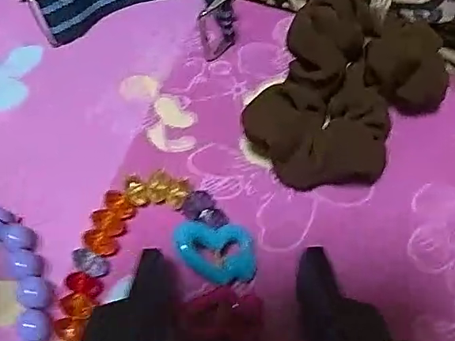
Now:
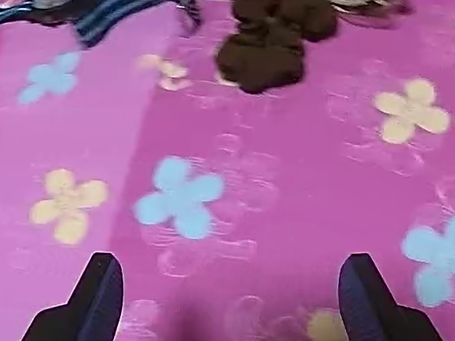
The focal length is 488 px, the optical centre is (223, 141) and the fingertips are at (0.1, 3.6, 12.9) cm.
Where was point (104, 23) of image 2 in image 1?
[88, 10]
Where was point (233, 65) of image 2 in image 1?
[277, 140]
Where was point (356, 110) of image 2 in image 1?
[451, 254]
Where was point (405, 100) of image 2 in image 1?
out of view
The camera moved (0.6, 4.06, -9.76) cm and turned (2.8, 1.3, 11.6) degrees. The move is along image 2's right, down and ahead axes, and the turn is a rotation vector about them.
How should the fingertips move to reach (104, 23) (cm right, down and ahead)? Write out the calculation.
Match in image 1: (88, 10)
Lens distortion: significant, but it mostly cancels in the depth
Corrected for the turn = (88, 10) rotated by (-2.8, -1.3, -11.6) degrees = (56, 65)
Shift in x = 56 - 104 = -48 px
Pixels from centre = 56 - 223 = -167 px
Depth = (focal length * move right - pixels from centre * move ahead) / shift = (488 * 0.6 - (-167) * (-9.76)) / (-48) = (292.8 - 1629.92) / (-48) = -1337.12 / (-48) = 27.9 cm
Right of the camera ≈ -7.1 cm
Down from the camera ≈ -7.0 cm
Offset = (right, down, depth) - fingertips = (-7.1, -7.0, 27.9) - (0.1, 3.6, 12.9) = (-7.2, -10.6, 15.0) cm
Between the fingers? no
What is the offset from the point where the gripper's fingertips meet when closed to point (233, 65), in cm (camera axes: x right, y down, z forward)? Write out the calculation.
Match in image 1: (277, 140)
Lens distortion: small
Corrected for the turn = (277, 140) rotated by (-2.8, -1.3, -11.6) degrees = (267, 154)
Shift in y = 154 - 65 = 89 px
Pixels from centre = 154 - 141 = 13 px
Depth = (focal length * move down - pixels from centre * move ahead) / shift = (488 * 4.06 - 13 * (-9.76)) / 89 = (1981.28 - (-126.88)) / 89 = 2108.16 / 89 = 23.7 cm
Right of the camera = (x - centre x) * depth / focal length = (233 - 223) * 23.7 / 488 = 0.5 cm
Down from the camera = (y - centre y) * depth / focal length = (65 - 141) * 23.7 / 488 = -3.7 cm
Offset = (right, down, depth) - fingertips = (0.5, -3.7, 23.7) - (0.1, 3.6, 12.9) = (0.4, -7.3, 10.8) cm
Between the fingers? no
